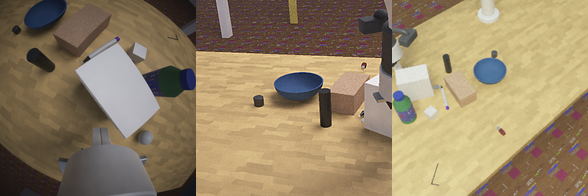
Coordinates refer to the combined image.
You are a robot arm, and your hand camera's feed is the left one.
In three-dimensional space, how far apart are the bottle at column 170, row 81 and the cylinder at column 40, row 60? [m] approx 0.194 m
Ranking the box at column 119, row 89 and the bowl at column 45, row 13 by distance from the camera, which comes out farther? The bowl is the more distant one.
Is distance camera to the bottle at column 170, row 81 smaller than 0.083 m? no
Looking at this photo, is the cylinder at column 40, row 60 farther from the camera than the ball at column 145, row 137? no
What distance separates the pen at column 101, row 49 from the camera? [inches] Close to 7.3 in.
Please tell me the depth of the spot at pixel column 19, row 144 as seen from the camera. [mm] Around 185 mm.
